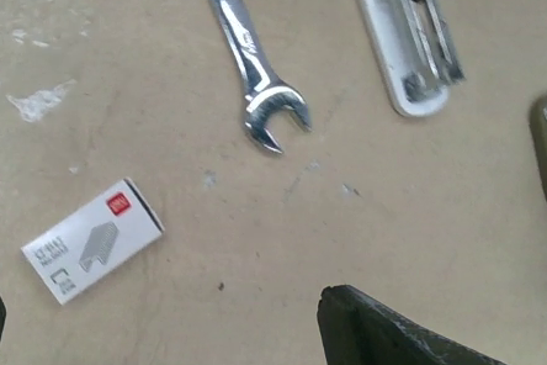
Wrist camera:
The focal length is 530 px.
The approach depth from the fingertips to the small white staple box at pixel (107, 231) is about 7 centimeters.
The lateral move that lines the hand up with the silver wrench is 4 centimeters right.
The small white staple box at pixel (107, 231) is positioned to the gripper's left.
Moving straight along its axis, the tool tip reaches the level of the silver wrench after 13 centimeters.
